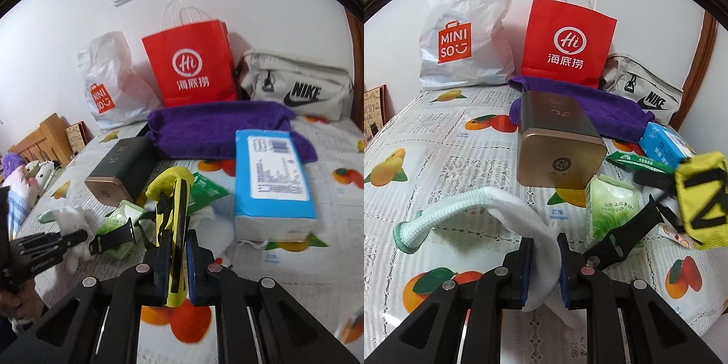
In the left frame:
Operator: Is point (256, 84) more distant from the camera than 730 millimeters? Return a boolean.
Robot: False
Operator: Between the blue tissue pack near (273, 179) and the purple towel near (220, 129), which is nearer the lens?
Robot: The blue tissue pack.
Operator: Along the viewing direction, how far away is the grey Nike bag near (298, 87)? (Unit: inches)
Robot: 12.6 inches.
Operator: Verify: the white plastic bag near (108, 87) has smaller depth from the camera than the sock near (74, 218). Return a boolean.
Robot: False
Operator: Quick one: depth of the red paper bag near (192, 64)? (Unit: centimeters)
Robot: 39.8 centimeters.
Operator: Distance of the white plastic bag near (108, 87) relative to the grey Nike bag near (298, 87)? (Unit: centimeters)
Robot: 53.0 centimeters.
